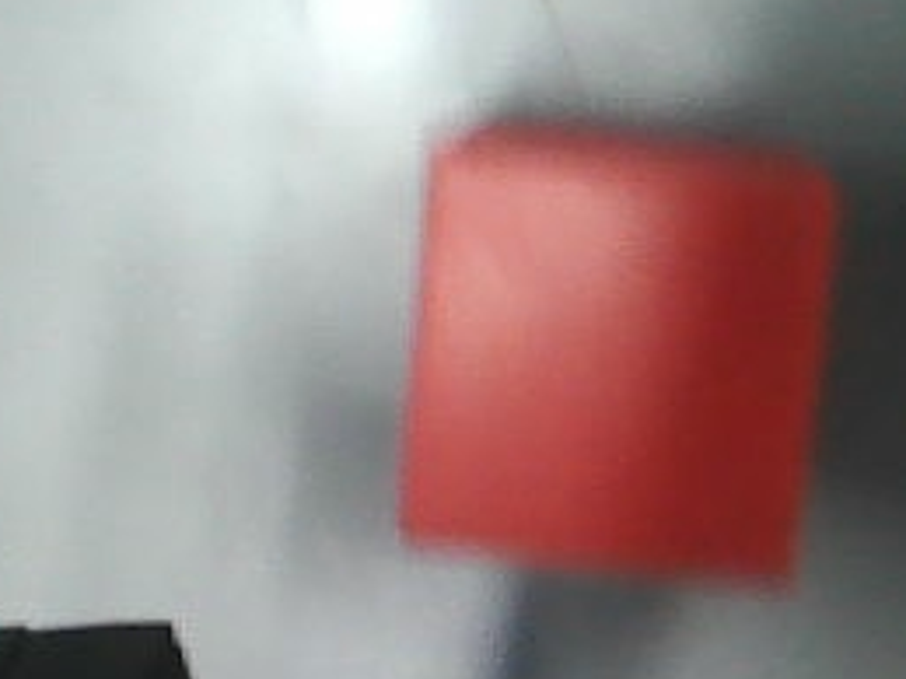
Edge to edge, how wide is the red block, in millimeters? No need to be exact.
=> 37 millimetres
